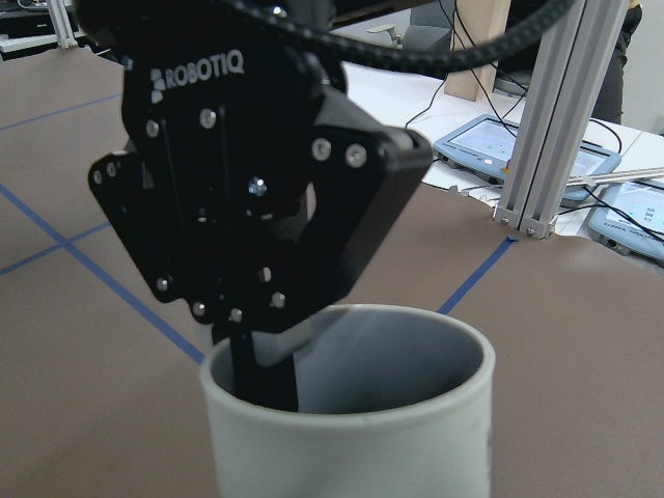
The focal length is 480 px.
What's the distance to the surface at [28, 457] from the camera position?
14.1 inches
Give a pixel on the cup, and its distance along the optical axis in inches.
[342, 446], 5.0 inches
